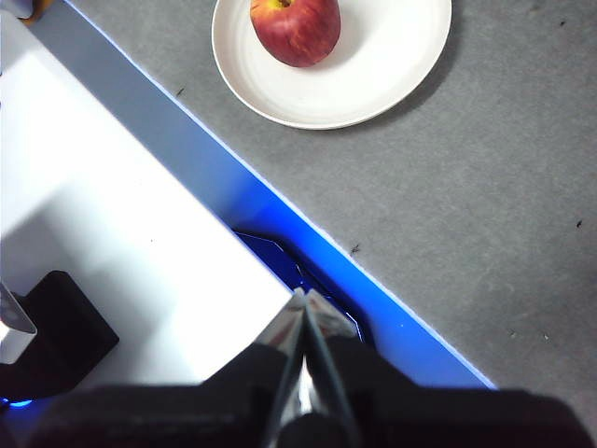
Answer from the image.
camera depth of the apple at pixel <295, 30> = 31.8 cm
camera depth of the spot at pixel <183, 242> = 35.8 cm
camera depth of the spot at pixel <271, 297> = 33.8 cm
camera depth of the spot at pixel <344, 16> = 37.8 cm
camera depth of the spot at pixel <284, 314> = 11.3 cm
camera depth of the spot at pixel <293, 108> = 36.0 cm
